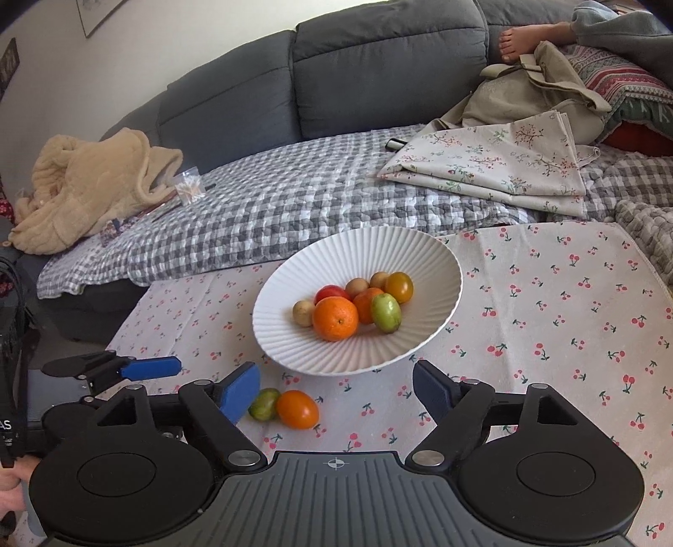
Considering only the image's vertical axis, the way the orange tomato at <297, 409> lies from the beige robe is down.
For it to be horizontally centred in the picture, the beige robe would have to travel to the right.
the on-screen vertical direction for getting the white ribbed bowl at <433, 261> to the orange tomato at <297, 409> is down
